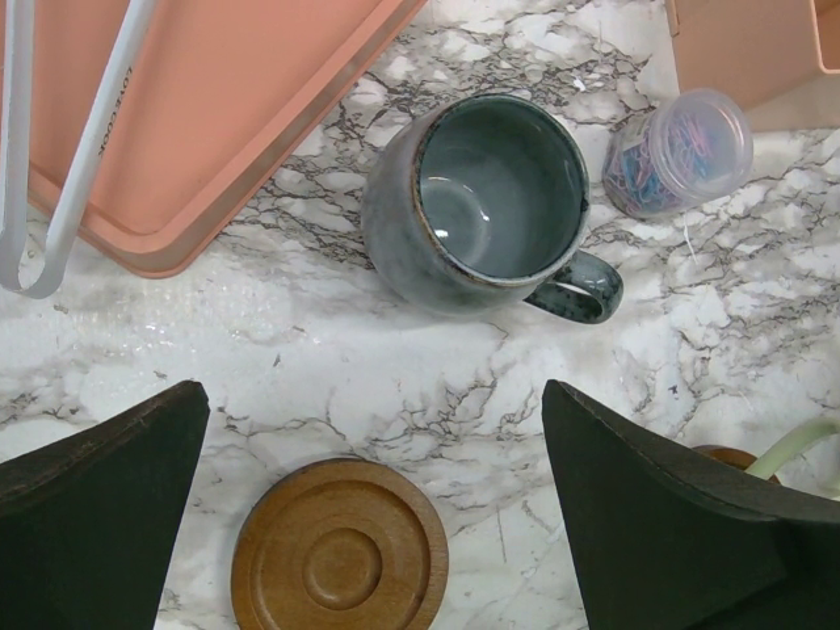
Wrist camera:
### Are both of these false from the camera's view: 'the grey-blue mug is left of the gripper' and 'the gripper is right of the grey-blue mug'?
yes

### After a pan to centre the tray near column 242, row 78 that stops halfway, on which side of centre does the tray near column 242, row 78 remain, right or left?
left

